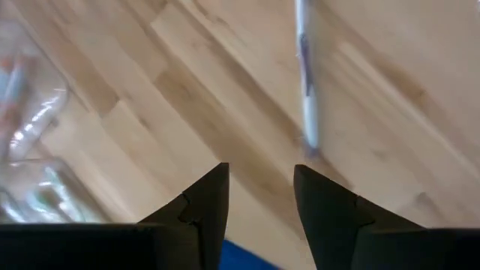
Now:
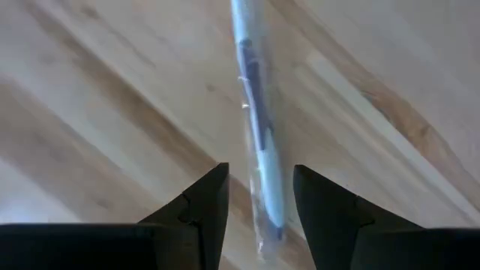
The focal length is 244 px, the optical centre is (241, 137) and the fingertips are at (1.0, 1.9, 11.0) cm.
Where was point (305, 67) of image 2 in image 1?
[339, 52]
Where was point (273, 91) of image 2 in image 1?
[317, 65]
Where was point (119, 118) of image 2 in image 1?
[228, 78]
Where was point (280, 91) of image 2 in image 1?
[321, 65]
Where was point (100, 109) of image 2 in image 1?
[218, 72]
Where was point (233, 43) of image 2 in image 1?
[294, 34]
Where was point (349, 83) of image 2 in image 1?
[366, 61]
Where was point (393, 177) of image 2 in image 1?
[395, 123]
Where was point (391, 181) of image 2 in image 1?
[394, 126]
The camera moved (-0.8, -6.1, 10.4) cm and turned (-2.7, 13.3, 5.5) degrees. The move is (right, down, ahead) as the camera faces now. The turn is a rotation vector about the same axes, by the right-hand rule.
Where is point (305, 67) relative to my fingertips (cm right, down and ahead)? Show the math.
In image 1: (339, 52)
Lens distortion: small
With the camera's turn undone = (339, 52) rotated by (2.7, -13.3, -5.5) degrees = (270, 38)
Parallax in x = 270 - 305 = -35 px
Pixels from centre = 270 - 241 = 29 px
Depth = (focal length * move right - pixels from centre * move ahead) / parallax = (244 * (-0.8) - 29 * 10.4) / (-35) = (-195.2 - 301.6) / (-35) = -496.8 / (-35) = 14.2 cm
Right of the camera = (x - centre x) * depth / focal length = (305 - 241) * 14.2 / 244 = 3.7 cm
Down from the camera = (y - centre y) * depth / focal length = (67 - 137) * 14.2 / 244 = -4.1 cm
From the fingertips = (right, down, depth) - fingertips = (3.7, -4.1, 14.2) - (1.0, 1.9, 11.0) = (2.7, -6.0, 3.2) cm
Would closing now pinch that exact spot? no
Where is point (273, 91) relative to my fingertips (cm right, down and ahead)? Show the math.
In image 1: (317, 65)
Lens distortion: small
With the camera's turn undone = (317, 65) rotated by (2.7, -13.3, -5.5) degrees = (251, 51)
Parallax in y = 51 - 91 = -40 px
Pixels from centre = 51 - 137 = -86 px
Depth = (focal length * move down - pixels from centre * move ahead) / parallax = (244 * (-6.1) - (-86) * 10.4) / (-40) = (-1488.4 - (-894.4)) / (-40) = -594 / (-40) = 14.8 cm
Right of the camera = (x - centre x) * depth / focal length = (273 - 241) * 14.8 / 244 = 1.9 cm
Down from the camera = (y - centre y) * depth / focal length = (91 - 137) * 14.8 / 244 = -2.8 cm
From the fingertips = (right, down, depth) - fingertips = (1.9, -2.8, 14.8) - (1.0, 1.9, 11.0) = (0.9, -4.7, 3.8) cm
Would closing now pinch that exact spot? no
